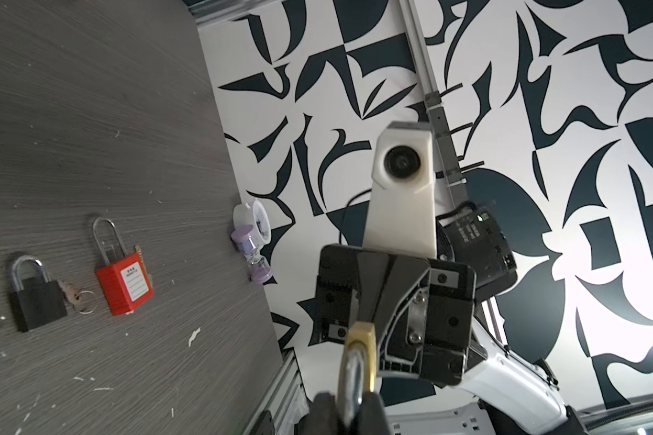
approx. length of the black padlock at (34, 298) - 0.052 m.
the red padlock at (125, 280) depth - 0.333 m.
